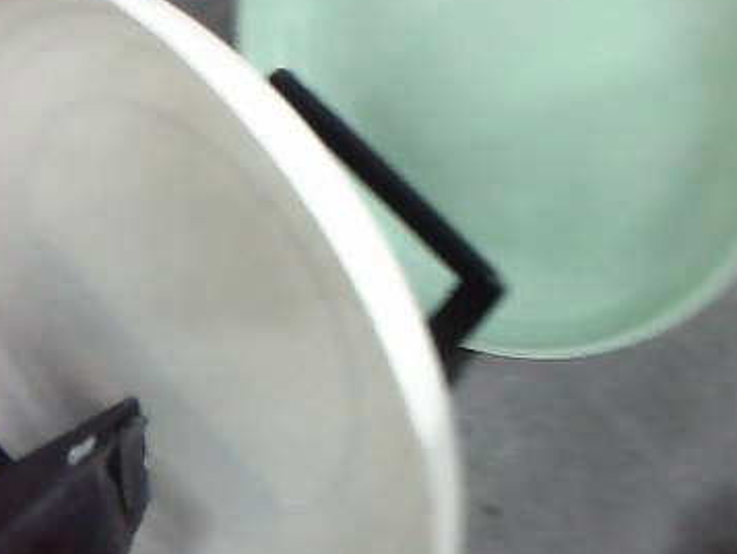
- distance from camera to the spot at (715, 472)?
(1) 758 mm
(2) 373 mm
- 2
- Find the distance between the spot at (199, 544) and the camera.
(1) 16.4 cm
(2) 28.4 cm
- 2
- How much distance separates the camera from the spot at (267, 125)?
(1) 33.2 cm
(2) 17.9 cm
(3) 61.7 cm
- 2
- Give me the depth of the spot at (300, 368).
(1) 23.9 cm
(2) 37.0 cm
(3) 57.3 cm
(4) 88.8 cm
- 1
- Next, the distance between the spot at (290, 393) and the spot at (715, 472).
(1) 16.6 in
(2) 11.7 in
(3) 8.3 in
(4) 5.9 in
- 3
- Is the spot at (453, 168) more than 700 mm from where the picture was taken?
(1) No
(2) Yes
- 1
